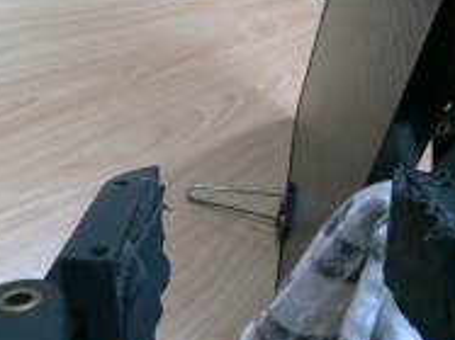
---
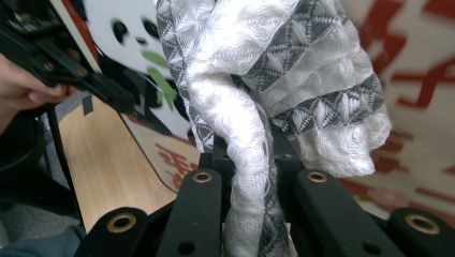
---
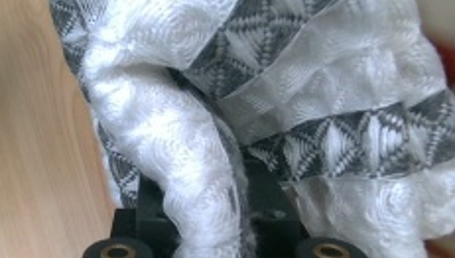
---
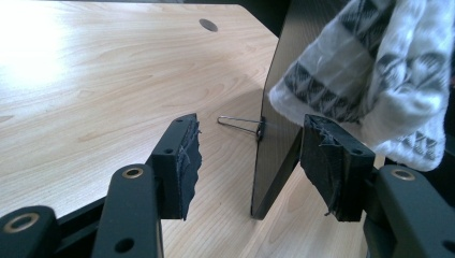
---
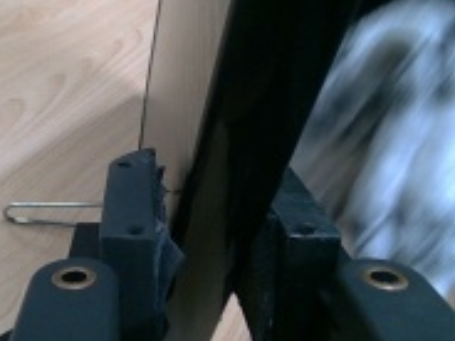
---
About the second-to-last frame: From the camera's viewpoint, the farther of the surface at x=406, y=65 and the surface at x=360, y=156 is the surface at x=406, y=65.
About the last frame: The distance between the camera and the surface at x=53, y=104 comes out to 0.357 metres.
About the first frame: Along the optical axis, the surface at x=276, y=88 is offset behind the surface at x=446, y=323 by 0.433 metres.
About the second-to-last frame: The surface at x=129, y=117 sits 0.293 metres from the camera.
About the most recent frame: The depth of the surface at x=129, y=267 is 0.079 metres.
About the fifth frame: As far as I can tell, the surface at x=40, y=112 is 0.346 metres from the camera.
